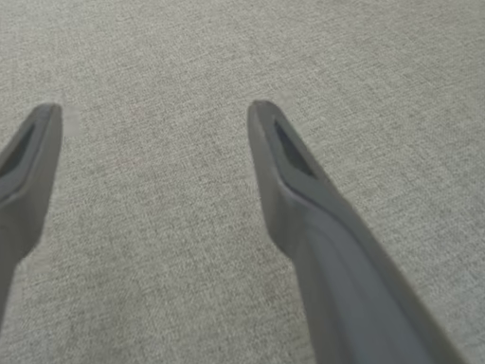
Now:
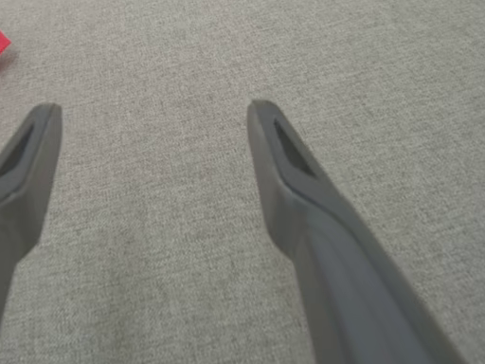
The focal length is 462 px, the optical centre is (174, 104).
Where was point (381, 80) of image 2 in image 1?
[232, 115]
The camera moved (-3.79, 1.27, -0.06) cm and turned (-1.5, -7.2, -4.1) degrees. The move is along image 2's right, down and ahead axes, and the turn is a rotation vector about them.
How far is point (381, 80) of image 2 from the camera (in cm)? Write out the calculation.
In image 1: (232, 115)
Lens distortion: small
Corrected for the turn = (232, 115) rotated by (1.5, 7.2, 4.1) degrees = (292, 109)
Parallax in x = 292 - 381 = -89 px
Pixels from centre = 292 - 174 = 118 px
Depth = (focal length * move right - pixels from centre * move ahead) / parallax = (462 * (-3.79) - 118 * (-0.06)) / (-89) = (-1750.98 - (-7.08)) / (-89) = -1743.9 / (-89) = 19.6 cm
